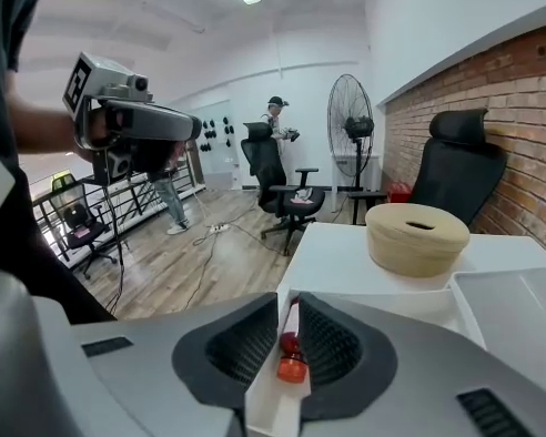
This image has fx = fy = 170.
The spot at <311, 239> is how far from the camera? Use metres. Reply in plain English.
It's roughly 0.43m from the lens.
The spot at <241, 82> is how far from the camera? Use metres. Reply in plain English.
It's roughly 2.54m from the lens.
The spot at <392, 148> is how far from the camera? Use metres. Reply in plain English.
It's roughly 1.70m from the lens.
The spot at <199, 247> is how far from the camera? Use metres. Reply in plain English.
It's roughly 1.80m from the lens.
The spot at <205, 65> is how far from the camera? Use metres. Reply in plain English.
It's roughly 2.53m from the lens.
